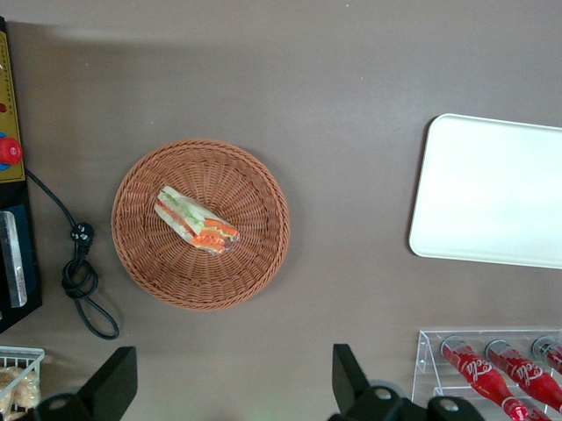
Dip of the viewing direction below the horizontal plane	82°
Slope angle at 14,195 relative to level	89°
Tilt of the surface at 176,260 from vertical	80°
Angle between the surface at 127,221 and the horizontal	42°
